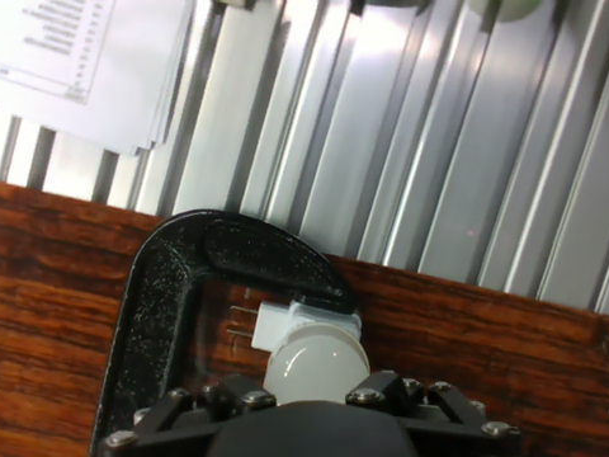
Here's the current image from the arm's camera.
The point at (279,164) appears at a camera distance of 36cm.
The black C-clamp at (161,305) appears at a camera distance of 35cm.
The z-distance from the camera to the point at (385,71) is 35cm.
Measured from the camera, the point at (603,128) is 35cm away.
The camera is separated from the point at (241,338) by 37cm.
